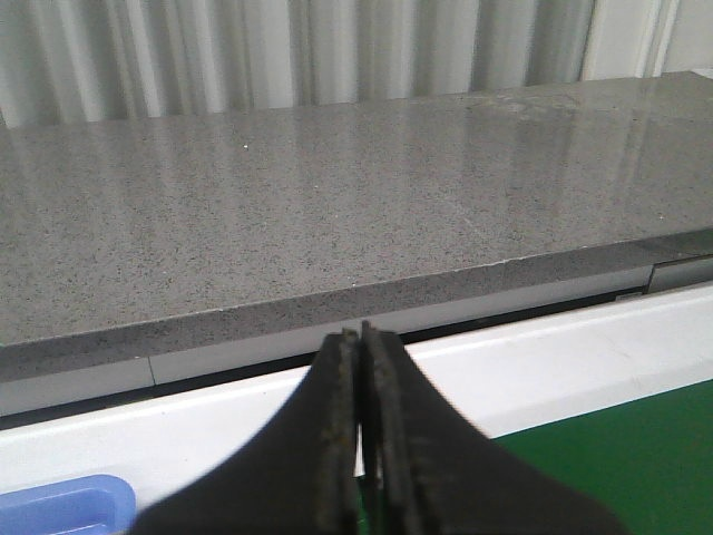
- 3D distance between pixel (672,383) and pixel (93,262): 61.0 cm
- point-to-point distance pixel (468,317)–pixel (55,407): 43.6 cm
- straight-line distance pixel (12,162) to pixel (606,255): 83.1 cm
